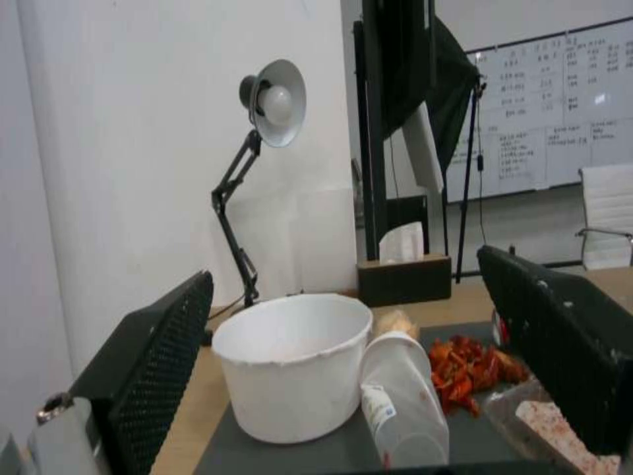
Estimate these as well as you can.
What is the distance between the camera and the whiteboard near <560, 118>?
1) 173.6 cm
2) 86.0 cm
3) 122.2 cm
4) 246.7 cm
4)
How far back from the lens is the spot at <487, 95>?
1) 250.0 cm
2) 155.8 cm
3) 97.0 cm
1)
How far from the camera would you say the spot at <482, 43> is?
1) 121.3 cm
2) 249.8 cm
2)
